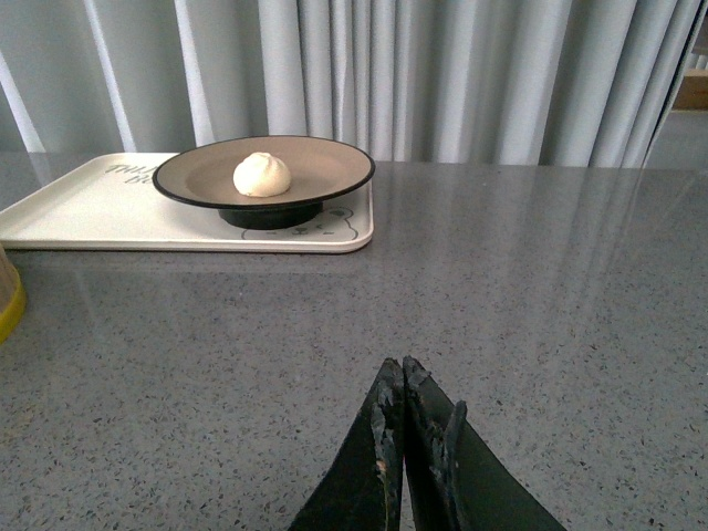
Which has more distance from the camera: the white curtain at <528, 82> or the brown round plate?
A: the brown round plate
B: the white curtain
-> B
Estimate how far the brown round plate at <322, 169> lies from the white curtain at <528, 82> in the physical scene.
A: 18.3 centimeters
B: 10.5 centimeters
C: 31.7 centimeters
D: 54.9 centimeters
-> C
